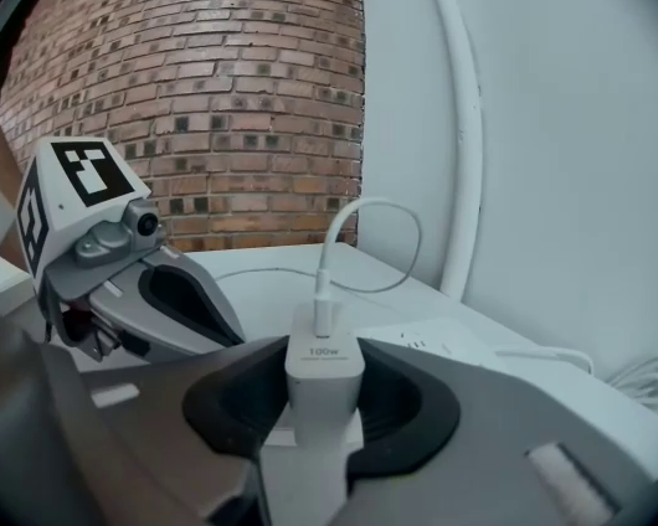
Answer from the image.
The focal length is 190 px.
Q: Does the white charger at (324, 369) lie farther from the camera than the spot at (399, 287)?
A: Nope.
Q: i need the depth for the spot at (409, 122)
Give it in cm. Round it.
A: 35
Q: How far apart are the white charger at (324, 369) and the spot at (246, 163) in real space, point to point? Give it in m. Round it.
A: 0.57
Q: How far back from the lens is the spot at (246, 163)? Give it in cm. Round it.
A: 47
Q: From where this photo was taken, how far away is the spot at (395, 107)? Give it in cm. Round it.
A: 38
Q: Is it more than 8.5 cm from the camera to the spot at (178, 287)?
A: Yep.
